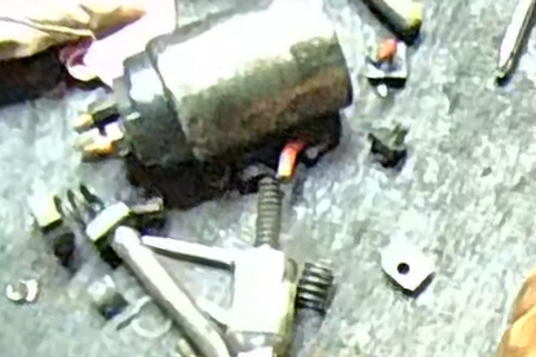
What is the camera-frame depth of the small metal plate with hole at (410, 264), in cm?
40.3
